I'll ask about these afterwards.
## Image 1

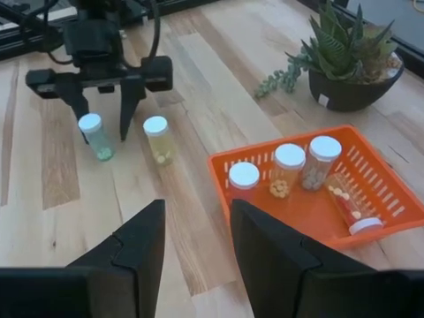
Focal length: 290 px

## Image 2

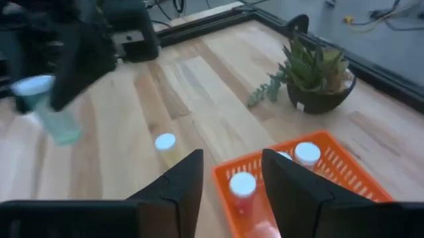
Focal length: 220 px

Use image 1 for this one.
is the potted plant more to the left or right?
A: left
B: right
B
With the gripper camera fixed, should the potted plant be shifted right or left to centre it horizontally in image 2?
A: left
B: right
A
